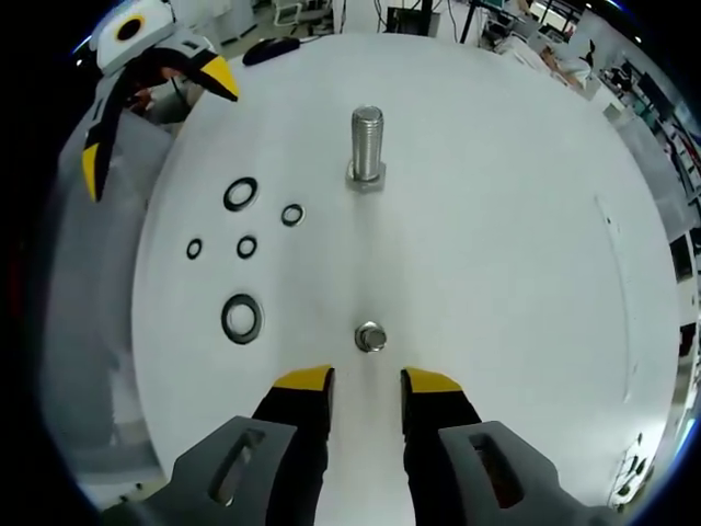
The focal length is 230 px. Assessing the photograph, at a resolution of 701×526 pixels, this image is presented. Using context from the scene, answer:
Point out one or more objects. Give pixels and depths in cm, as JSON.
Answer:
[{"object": "small bolt", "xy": [371, 336], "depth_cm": 14.2}]

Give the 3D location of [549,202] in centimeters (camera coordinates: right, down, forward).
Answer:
(19.6, -6.8, 17.2)

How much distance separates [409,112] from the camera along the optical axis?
20.1 centimetres

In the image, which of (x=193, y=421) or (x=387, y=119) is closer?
(x=193, y=421)

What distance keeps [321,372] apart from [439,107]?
0.274 meters

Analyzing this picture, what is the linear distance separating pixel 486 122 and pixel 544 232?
0.477 ft

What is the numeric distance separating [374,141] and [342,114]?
11.1 centimetres

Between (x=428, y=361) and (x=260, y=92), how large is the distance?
13.91 inches

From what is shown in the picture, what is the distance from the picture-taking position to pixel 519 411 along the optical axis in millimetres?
122

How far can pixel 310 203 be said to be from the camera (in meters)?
0.169

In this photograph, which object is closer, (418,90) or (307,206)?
(307,206)

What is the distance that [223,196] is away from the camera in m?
0.173

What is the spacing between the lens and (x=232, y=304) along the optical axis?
0.149m

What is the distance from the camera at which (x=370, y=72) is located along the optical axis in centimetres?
22.8

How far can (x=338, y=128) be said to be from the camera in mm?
193

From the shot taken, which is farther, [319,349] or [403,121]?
[403,121]

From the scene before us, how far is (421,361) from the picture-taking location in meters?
0.137

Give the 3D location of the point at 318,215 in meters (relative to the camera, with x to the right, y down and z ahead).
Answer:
(-0.030, -0.039, 0.166)
